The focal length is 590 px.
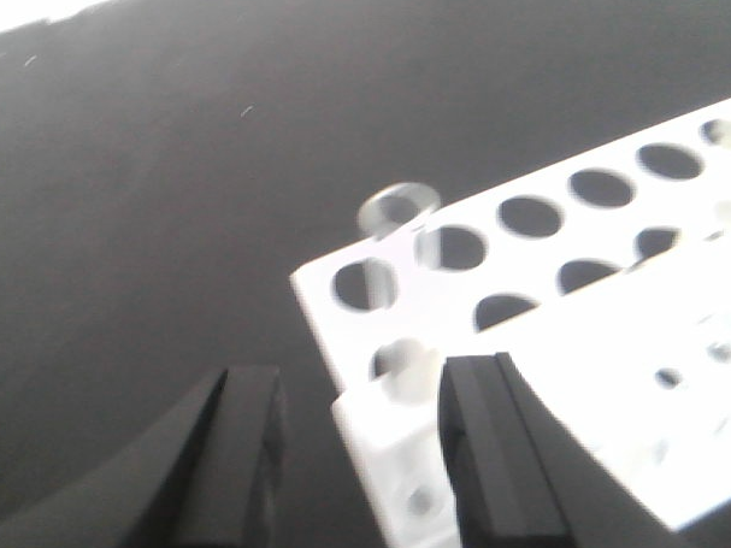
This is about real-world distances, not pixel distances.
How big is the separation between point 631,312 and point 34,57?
57.0 cm

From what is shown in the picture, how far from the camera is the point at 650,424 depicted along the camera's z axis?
0.789 feet

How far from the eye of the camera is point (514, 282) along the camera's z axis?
189 millimetres

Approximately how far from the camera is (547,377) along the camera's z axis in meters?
0.153

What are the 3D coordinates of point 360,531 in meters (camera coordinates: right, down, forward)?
(-0.002, 0.101, 0.238)

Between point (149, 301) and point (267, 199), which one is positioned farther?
point (267, 199)

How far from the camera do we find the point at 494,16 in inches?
19.47

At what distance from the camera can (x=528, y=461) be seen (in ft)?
0.286

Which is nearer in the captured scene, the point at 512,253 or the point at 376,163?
the point at 512,253

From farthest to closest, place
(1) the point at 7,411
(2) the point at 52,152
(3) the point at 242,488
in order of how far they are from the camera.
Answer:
(2) the point at 52,152 → (1) the point at 7,411 → (3) the point at 242,488

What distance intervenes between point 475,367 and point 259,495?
44 mm

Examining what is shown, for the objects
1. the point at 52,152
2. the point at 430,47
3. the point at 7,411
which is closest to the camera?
the point at 7,411

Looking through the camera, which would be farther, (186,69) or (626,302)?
(186,69)

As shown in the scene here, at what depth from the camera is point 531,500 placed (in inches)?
3.09

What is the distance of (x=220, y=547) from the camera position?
7.3 cm

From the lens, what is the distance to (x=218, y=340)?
30.6cm

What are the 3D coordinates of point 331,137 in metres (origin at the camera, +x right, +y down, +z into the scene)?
(-0.023, -0.095, 0.409)

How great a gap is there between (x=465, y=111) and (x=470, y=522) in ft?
1.180

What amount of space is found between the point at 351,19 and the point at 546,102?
20.9 centimetres

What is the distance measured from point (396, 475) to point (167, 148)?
0.955 ft

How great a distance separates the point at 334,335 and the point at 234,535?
11.1 centimetres

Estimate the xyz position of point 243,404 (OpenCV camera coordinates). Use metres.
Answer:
(-0.020, 0.022, 0.100)

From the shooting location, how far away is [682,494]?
0.232 metres
